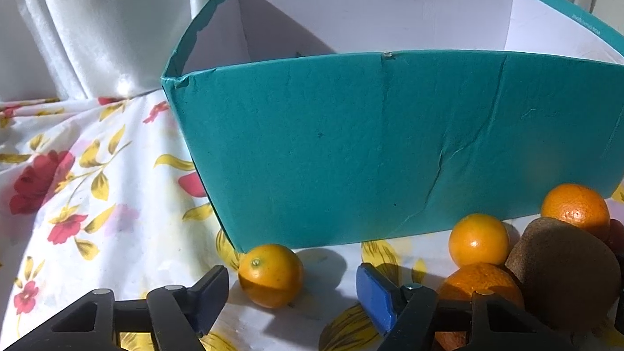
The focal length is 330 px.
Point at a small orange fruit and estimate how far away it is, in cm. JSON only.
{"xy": [272, 274], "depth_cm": 14.2}
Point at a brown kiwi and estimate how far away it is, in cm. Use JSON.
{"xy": [568, 276], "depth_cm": 10.3}
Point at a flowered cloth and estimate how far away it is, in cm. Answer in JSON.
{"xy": [68, 209], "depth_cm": 23.1}
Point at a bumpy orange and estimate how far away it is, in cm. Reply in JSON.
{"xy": [479, 275], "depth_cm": 12.0}
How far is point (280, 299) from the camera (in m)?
0.145
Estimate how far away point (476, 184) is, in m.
0.143
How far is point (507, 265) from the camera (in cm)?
12.8
